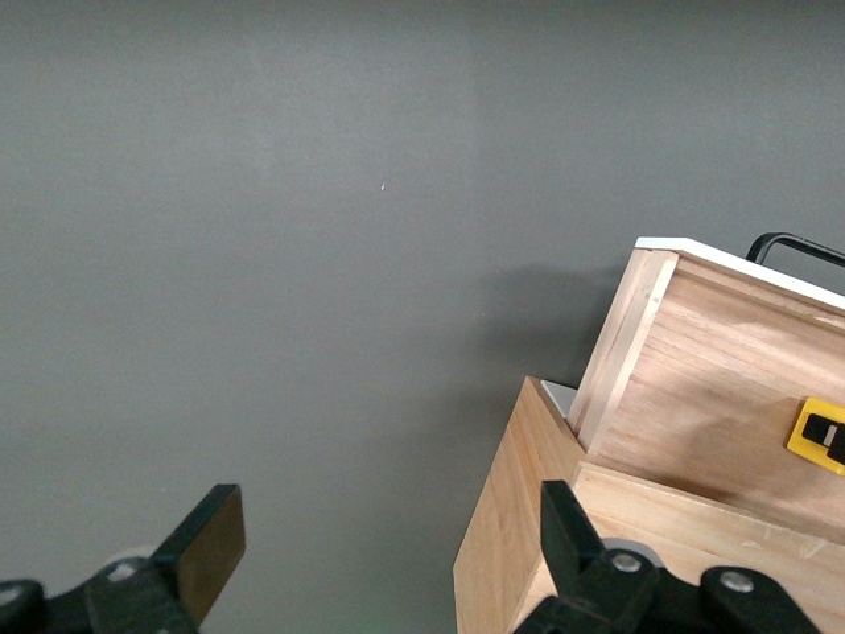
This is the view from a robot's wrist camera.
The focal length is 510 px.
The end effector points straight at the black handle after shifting 27.1 centimeters to the right and 10.5 centimeters up.
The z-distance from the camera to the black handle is 38.8 centimeters.
